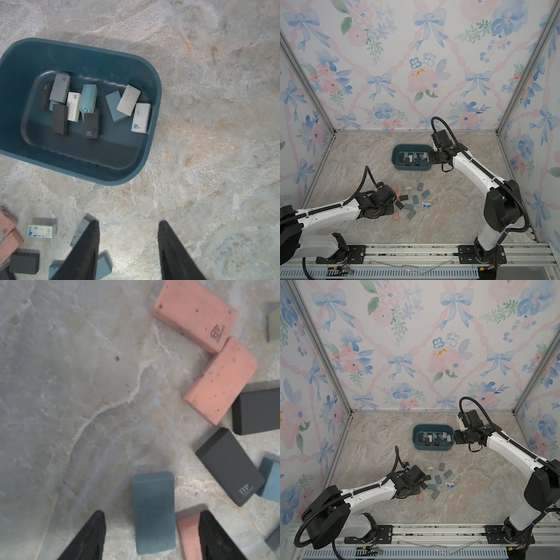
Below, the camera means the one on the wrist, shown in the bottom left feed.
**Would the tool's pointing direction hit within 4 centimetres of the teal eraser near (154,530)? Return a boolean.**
true

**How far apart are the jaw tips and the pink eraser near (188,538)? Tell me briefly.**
4 centimetres, roughly.

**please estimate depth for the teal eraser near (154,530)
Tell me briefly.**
It's about 11 centimetres away.

